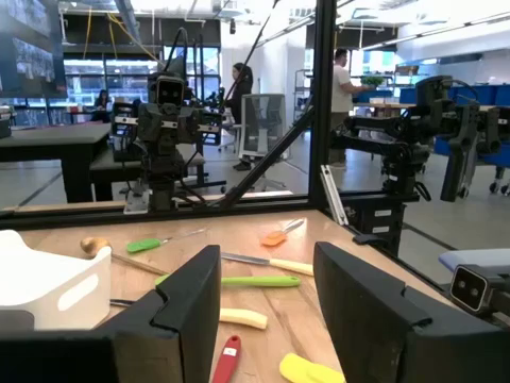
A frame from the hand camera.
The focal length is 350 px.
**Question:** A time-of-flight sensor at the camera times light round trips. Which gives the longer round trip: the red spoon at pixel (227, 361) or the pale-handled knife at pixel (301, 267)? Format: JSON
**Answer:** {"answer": "the pale-handled knife"}

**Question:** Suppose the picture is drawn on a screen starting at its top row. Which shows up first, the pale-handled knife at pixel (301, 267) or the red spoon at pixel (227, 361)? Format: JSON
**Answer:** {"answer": "the pale-handled knife"}

